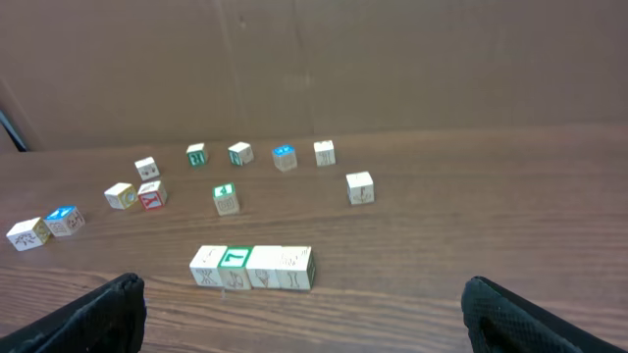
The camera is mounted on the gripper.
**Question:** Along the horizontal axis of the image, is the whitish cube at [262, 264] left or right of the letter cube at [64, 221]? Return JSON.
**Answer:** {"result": "right"}

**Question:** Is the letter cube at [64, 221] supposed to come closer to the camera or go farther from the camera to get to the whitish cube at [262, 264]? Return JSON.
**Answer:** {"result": "closer"}

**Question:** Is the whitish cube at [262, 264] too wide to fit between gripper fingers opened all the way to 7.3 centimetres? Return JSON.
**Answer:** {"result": false}

